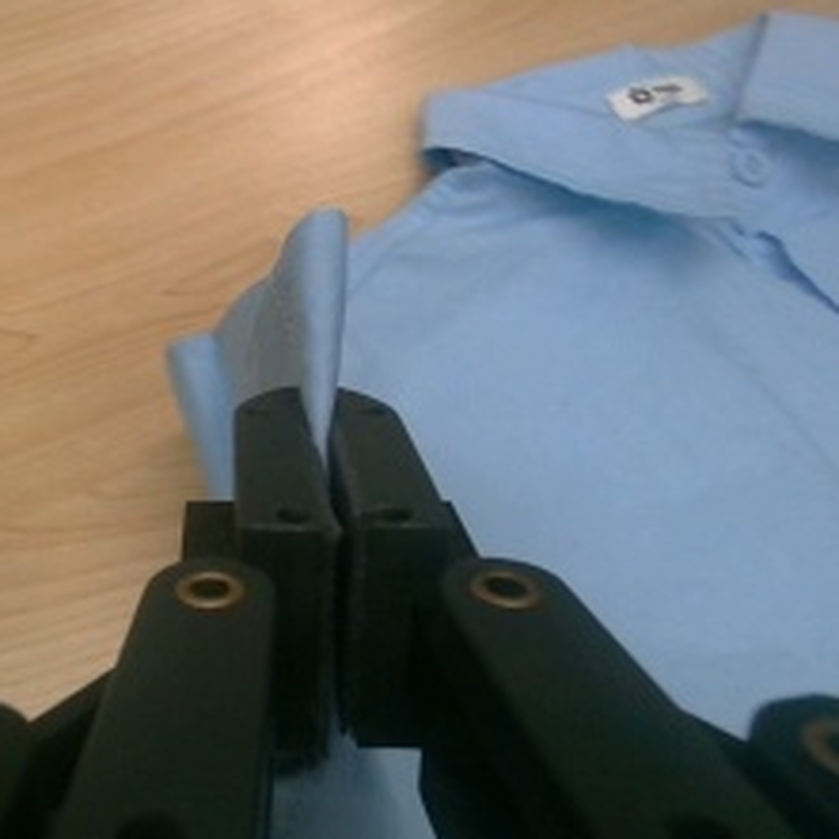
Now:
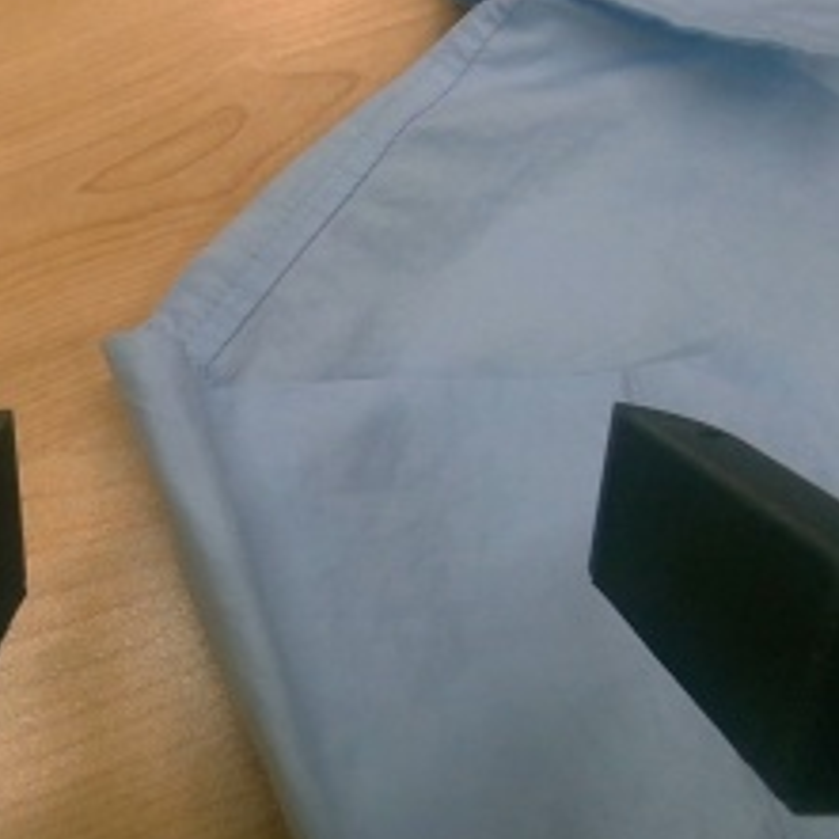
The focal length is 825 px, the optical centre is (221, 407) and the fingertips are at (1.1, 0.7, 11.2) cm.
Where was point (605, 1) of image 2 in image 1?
[526, 174]
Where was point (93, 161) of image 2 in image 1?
[171, 274]
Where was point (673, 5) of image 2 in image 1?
[573, 177]
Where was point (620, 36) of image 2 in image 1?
[543, 196]
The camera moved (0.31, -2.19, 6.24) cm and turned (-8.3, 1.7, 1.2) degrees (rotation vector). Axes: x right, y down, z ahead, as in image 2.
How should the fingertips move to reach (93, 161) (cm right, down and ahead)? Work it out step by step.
Match in image 1: (171, 274)
Lens distortion: small
With the camera's turn undone = (171, 274) rotated by (8.3, -1.7, -1.2) degrees = (140, 148)
Disparity in x = 140 − 93 = 47 px
Pixels from centre = 140 − 221 = -81 px
Depth = (focal length × move right − pixels from centre × move ahead) ÷ disparity = (825 × 0.31 − (-81) × 6.24) ÷ 47 = (255.75 − (-505.44)) ÷ 47 = 761.19 ÷ 47 = 16.2 cm
Right of the camera = (x − centre x) × depth ÷ focal length = (93 − 221) × 16.2 ÷ 825 = -2.5 cm
Down from the camera = (y − centre y) × depth ÷ focal length = (161 − 407) × 16.2 ÷ 825 = -4.8 cm
Offset = (right, down, depth) − fingertips = (-2.5, -4.8, 16.2) − (1.1, 0.7, 11.2) = (-3.6, -5.5, 5.0) cm
Between the fingers? no
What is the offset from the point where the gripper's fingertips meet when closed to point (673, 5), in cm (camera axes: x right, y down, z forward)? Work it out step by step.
Match in image 1: (573, 177)
Lens distortion: small
With the camera's turn undone = (573, 177) rotated by (8.3, -1.7, -1.2) degrees = (556, 38)
Disparity in x = 556 − 673 = -117 px
Pixels from centre = 556 − 221 = 335 px
Depth = (focal length × move right − pixels from centre × move ahead) ÷ disparity = (825 × 0.31 − 335 × 6.24) ÷ (-117) = (255.75 − 2090.4) ÷ (-117) = -1834.65 ÷ (-117) = 15.7 cm
Right of the camera ≈ 8.8 cm
Down from the camera ≈ -7.7 cm
Offset = (right, down, depth) − fingertips = (8.8, -7.7, 15.7) − (1.1, 0.7, 11.2) = (7.7, -8.4, 4.5) cm
Between the fingers? no
